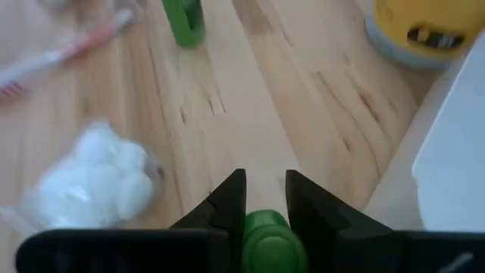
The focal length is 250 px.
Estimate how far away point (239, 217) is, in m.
0.073
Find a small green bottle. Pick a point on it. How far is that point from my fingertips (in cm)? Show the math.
Where the fingertips would meet: pixel (267, 180), depth ≈ 10.9 cm
Small green bottle: pixel (184, 14), depth ≈ 22.3 cm
Ahead = object depth − fingertip depth = 22.3 − 10.9 = 11.4 cm
Right of the fingertips ≈ -6.4 cm
Down from the fingertips ≈ -13.0 cm
Distance = √(ahead² + right² + down²) = √(11.4² + (-6.4)² + (-13.0)²) = 18.4 cm
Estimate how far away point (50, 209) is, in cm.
16.6
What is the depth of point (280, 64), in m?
0.242
